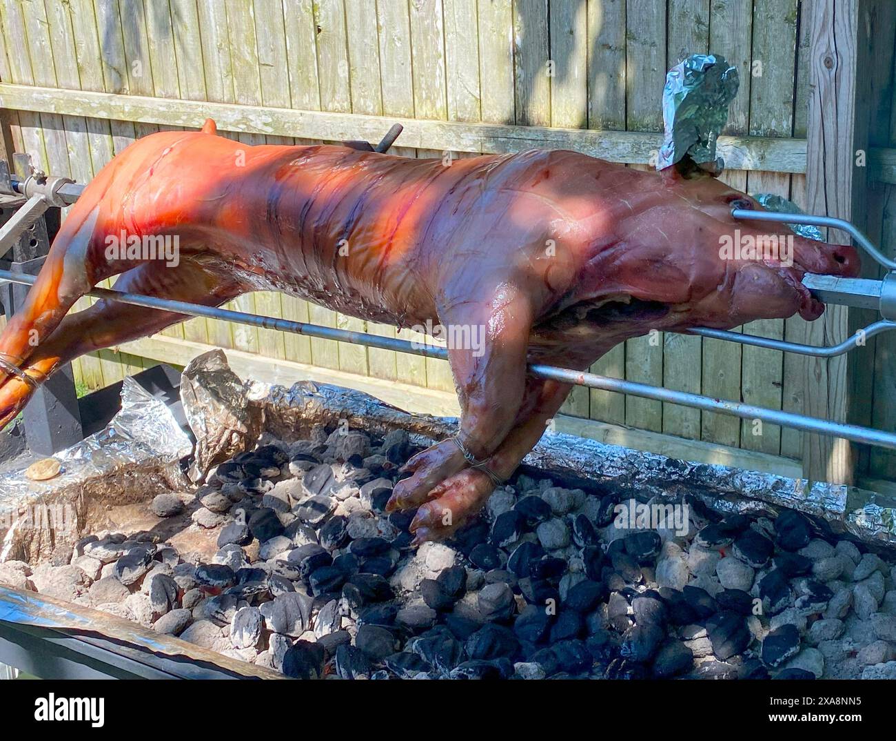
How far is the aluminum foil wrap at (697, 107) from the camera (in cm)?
200.4
